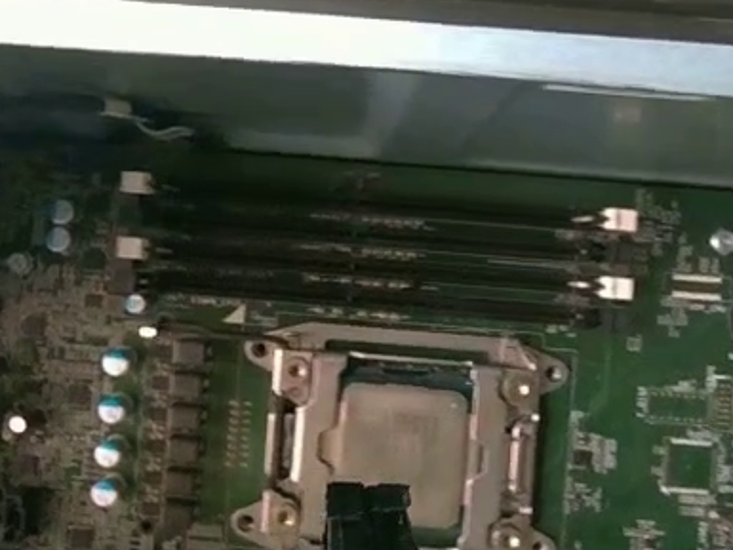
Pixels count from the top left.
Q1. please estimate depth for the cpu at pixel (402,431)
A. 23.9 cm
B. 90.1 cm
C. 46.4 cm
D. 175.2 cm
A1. A

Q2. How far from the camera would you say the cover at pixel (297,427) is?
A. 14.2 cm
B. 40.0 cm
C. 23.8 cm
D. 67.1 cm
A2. C

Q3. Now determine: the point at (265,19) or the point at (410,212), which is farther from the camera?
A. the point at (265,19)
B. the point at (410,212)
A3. B

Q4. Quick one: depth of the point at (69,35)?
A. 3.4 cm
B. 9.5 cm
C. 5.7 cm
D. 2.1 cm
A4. B

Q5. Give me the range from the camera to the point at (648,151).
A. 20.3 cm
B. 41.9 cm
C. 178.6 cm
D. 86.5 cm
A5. A

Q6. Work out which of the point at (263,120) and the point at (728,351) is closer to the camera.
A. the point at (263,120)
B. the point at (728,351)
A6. A

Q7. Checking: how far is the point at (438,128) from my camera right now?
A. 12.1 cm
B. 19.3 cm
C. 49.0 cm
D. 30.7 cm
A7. B

